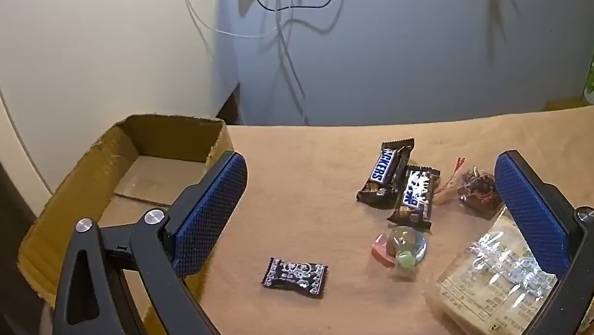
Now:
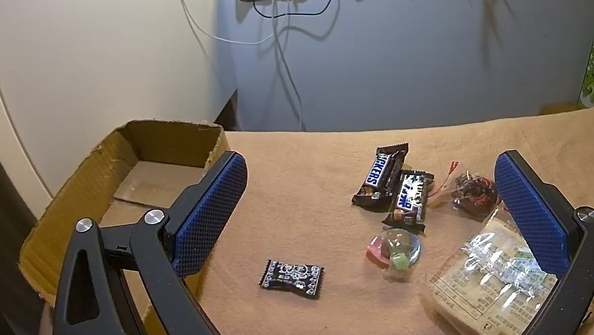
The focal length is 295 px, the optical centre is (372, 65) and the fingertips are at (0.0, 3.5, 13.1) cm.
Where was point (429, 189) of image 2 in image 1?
[435, 186]
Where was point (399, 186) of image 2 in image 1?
[405, 182]
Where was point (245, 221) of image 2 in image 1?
[246, 218]
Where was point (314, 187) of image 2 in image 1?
[317, 183]
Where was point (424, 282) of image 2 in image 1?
[430, 282]
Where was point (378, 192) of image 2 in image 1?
[383, 188]
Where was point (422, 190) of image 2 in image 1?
[428, 187]
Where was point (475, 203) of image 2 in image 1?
[483, 200]
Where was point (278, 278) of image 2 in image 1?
[281, 276]
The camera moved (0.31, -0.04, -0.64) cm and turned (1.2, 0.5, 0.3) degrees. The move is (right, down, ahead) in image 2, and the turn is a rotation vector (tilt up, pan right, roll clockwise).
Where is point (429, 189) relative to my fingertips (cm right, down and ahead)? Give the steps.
Same point in image 1: (435, 186)
Lens distortion: small
With the camera's turn undone = (435, 186) rotated by (-1.2, -0.5, -0.3) degrees = (434, 193)
Shift in x = 434 - 429 = 5 px, too small to triangulate
Estimated depth ≈ 27.9 cm
Right of the camera ≈ 5.9 cm
Down from the camera ≈ 12.8 cm
From the fingertips = (right, down, depth) - fingertips = (5.9, 12.8, 27.9) - (0.0, 3.5, 13.1) = (5.9, 9.3, 14.8) cm
Would closing now pinch that exact spot? no
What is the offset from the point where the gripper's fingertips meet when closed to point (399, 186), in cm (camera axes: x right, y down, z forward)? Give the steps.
Same point in image 1: (405, 182)
Lens distortion: small
With the camera's turn undone = (405, 182) rotated by (-1.2, -0.5, -0.3) degrees = (403, 189)
Shift in x = 403 - 399 = 4 px, too small to triangulate
Estimated depth ≈ 27.3 cm
Right of the camera ≈ 2.7 cm
Down from the camera ≈ 12.0 cm
From the fingertips = (right, down, depth) - fingertips = (2.7, 12.0, 27.3) - (0.0, 3.5, 13.1) = (2.7, 8.5, 14.2) cm
Would closing now pinch that exact spot? no
